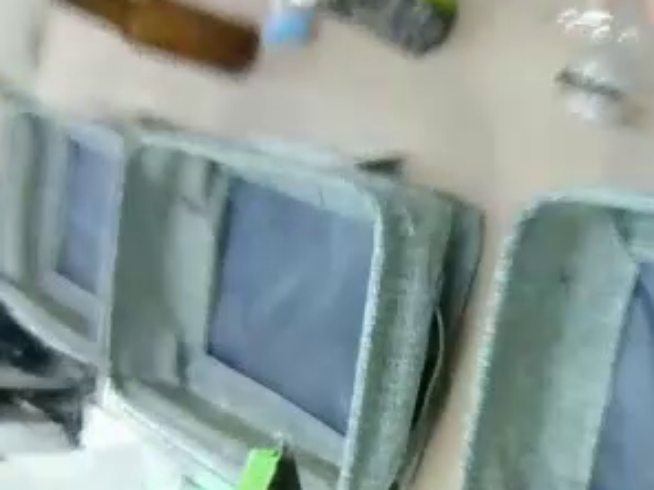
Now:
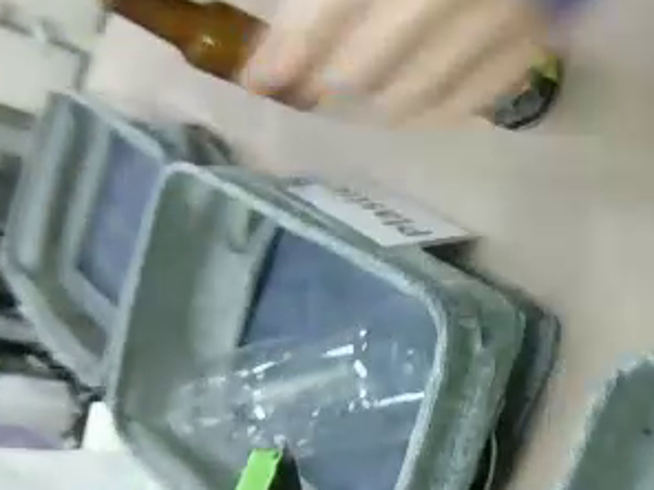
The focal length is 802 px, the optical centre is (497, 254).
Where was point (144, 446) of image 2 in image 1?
[141, 398]
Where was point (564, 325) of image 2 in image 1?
[487, 213]
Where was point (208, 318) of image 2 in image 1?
[181, 278]
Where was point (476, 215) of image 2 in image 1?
[399, 136]
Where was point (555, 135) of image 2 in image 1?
[458, 52]
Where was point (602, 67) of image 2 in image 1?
out of view
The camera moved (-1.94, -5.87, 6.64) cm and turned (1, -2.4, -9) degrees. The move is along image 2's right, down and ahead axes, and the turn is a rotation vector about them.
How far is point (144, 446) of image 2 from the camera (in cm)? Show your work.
Same point in image 1: (141, 398)
Lens distortion: too large to triangulate
Estimated depth ≈ 54.1 cm
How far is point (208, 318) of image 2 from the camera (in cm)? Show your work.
Same point in image 1: (181, 278)
Lens distortion: too large to triangulate
Estimated depth ≈ 59.7 cm
